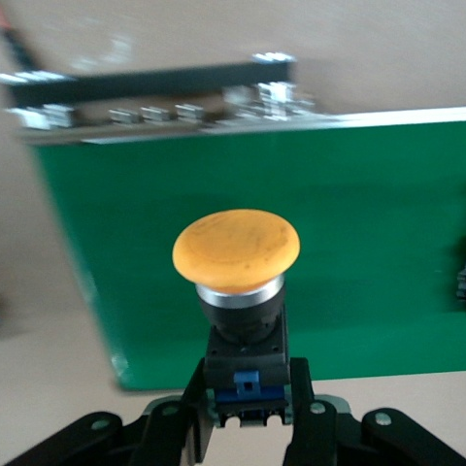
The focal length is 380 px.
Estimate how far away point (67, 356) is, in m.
0.305
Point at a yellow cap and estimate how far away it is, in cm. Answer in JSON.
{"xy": [232, 251], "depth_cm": 11.4}
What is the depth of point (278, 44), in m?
0.205
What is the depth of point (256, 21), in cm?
20.0
